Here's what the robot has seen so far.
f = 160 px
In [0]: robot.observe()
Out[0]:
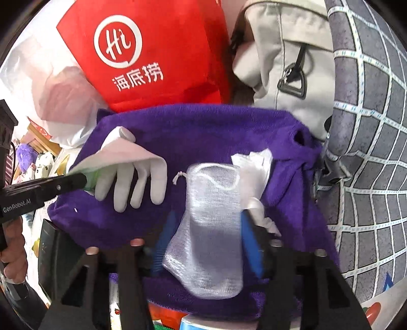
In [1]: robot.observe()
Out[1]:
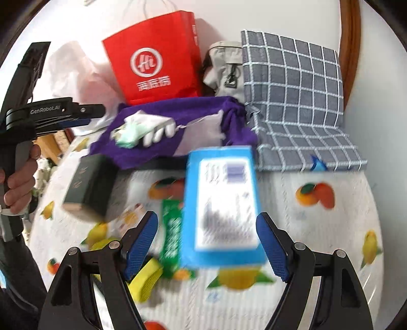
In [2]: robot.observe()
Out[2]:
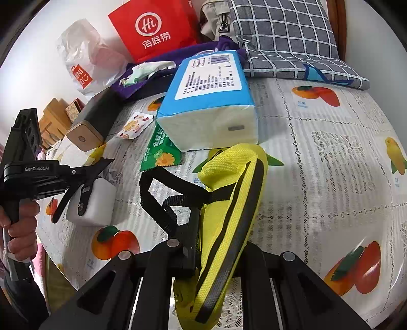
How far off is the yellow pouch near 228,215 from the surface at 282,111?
The distance is about 6.5 inches.
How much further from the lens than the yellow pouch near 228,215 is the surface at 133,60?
The surface at 133,60 is farther by 12.9 inches.
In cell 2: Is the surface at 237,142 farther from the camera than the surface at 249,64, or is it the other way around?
The surface at 249,64, by depth.
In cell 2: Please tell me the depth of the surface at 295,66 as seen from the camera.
7.4 inches.
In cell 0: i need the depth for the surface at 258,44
Depth: 4.8 inches.
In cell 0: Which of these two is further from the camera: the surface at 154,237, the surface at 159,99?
My answer is the surface at 159,99.
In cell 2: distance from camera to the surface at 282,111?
I'd estimate 6.8 inches.
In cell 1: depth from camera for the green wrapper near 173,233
I'd estimate 8.2 inches.
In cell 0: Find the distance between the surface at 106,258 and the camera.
It's roughly 2.5 inches from the lens.
